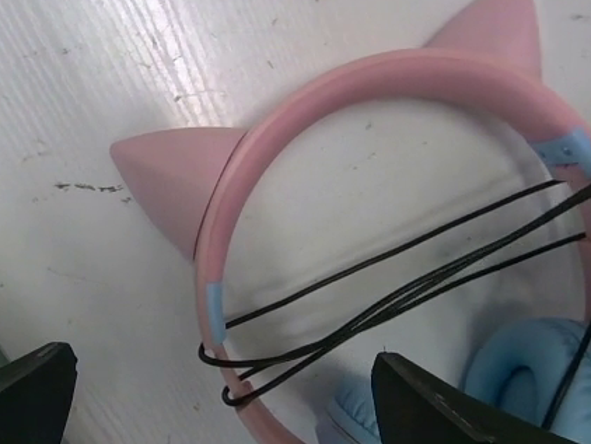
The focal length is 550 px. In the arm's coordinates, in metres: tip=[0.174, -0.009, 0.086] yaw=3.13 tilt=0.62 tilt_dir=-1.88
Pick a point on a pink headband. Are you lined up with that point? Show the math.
Pink headband: at (355, 90)
Spot straight below the gripper: (196, 302)
Offset right in the image ≈ 0.059 m
Offset up in the image ≈ 0.074 m
Image right, in the arm's axes = (cos(yaw), sin(yaw)) = (cos(3.13), sin(3.13)) = (-1.000, 0.012)
Image up, in the arm's axes = (-sin(yaw), cos(yaw)) = (-0.012, -1.000)
Move = offset right × image right + offset up × image up = 0.059 × (-1.000, 0.012) + 0.074 × (-0.012, -1.000) = (-0.060, -0.073) m
Goal = tip + move = (0.174, -0.009) + (-0.060, -0.073) = (0.114, -0.082) m
Distance to move = √((-0.060)² + (-0.073)²) = 0.094 m
Lined up (within 0.02 m)? 0.094 ≥ 0.02, so no
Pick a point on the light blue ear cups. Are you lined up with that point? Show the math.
Light blue ear cups: at (551, 384)
Spot straight below the gripper: (196, 302)
Offset right in the image ≈ 0.129 m
Offset up in the image ≈ -0.031 m
Image right, in the arm's axes = (cos(yaw), sin(yaw)) = (cos(3.13), sin(3.13)) = (-1.000, 0.012)
Image up, in the arm's axes = (-sin(yaw), cos(yaw)) = (-0.012, -1.000)
Move = offset right × image right + offset up × image up = 0.129 × (-1.000, 0.012) + (-0.031) × (-0.012, -1.000) = (-0.129, 0.033) m
Goal = tip + move = (0.174, -0.009) + (-0.129, 0.033) = (0.045, 0.024) m
Distance to move = √((-0.129)² + 0.033²) = 0.133 m
Lined up (within 0.02 m)? 0.133 ≥ 0.02, so no
